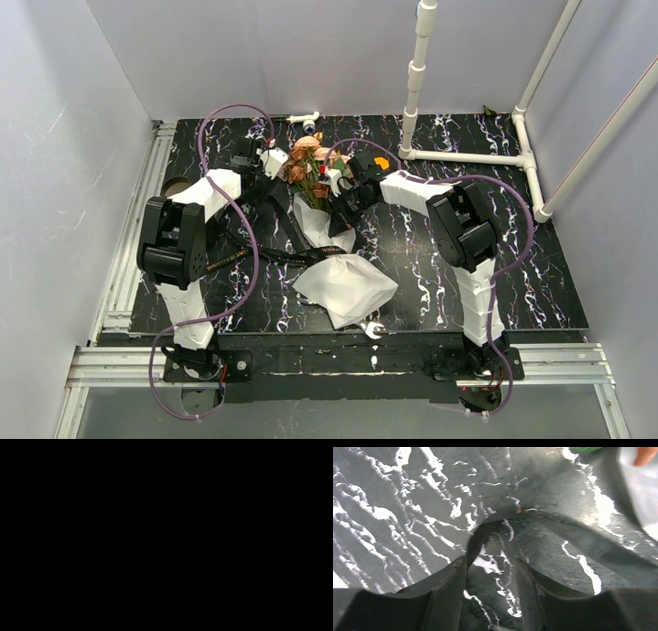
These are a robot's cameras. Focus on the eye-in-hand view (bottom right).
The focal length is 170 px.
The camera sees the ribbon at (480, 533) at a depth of eighteen centimetres.
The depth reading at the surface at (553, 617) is six centimetres.
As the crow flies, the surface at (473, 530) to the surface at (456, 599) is nine centimetres.
